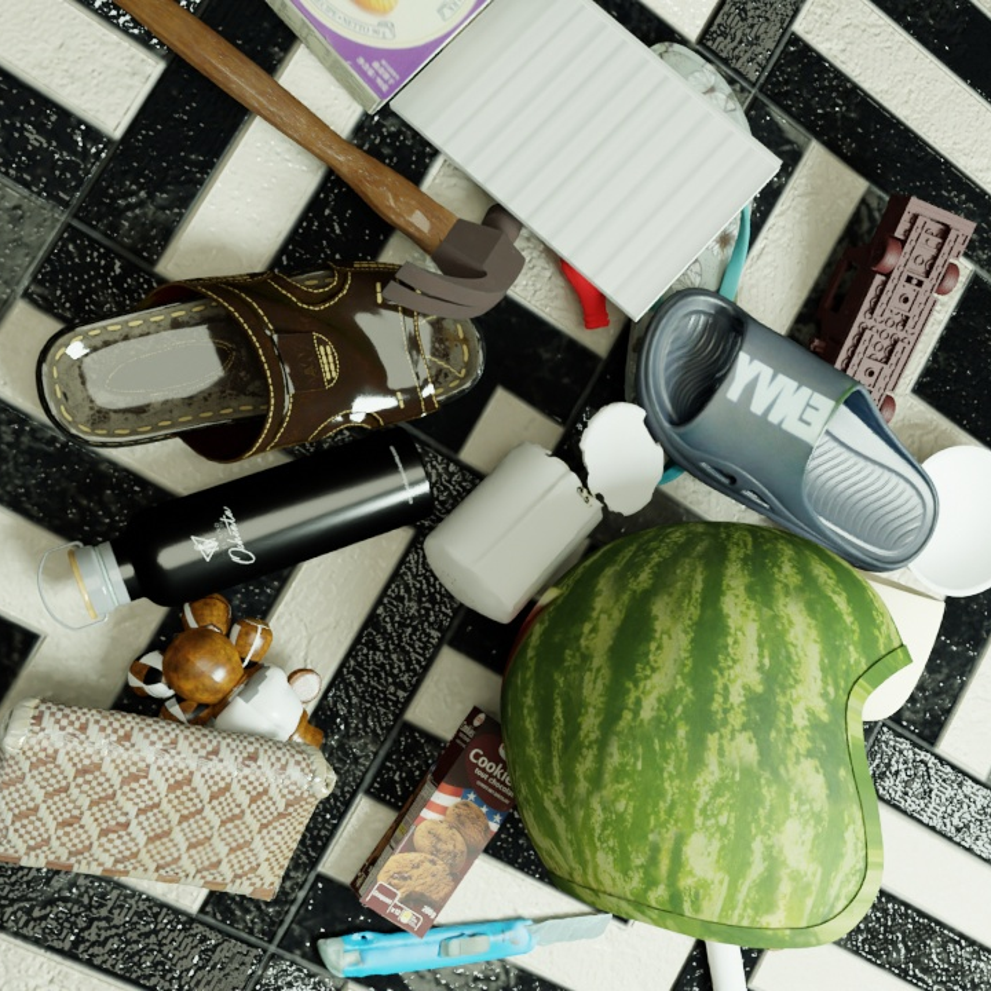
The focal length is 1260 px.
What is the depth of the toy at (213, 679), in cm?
76.8
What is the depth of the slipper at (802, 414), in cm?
83.1
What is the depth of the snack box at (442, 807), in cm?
82.9
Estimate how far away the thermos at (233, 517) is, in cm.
75.9
